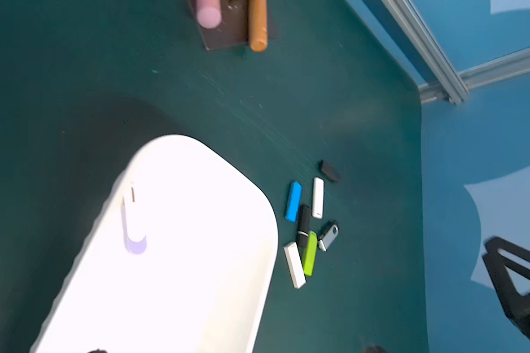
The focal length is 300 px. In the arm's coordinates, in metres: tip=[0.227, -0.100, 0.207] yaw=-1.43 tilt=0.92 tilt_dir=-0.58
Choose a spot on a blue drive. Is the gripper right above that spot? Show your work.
Blue drive: pixel (295, 186)
Going straight down, the gripper lands at: (80, 272)
Offset right in the image ≈ 0.263 m
Offset up in the image ≈ 0.085 m
Image right, in the arm's axes = (cos(yaw), sin(yaw)) = (cos(-1.43), sin(-1.43)) = (0.140, -0.990)
Image up, in the arm's axes = (-sin(yaw), cos(yaw)) = (0.990, 0.140)
Move = offset right × image right + offset up × image up = 0.263 × (0.140, -0.990) + 0.085 × (0.990, 0.140) = (0.121, -0.248) m
New position = tip + move = (0.227, -0.100) + (0.121, -0.248) = (0.348, -0.348) m
Length of the move = √(0.121² + (-0.248)²) = 0.276 m
Lined up (within 0.02 m)? 0.276 ≥ 0.02, so no
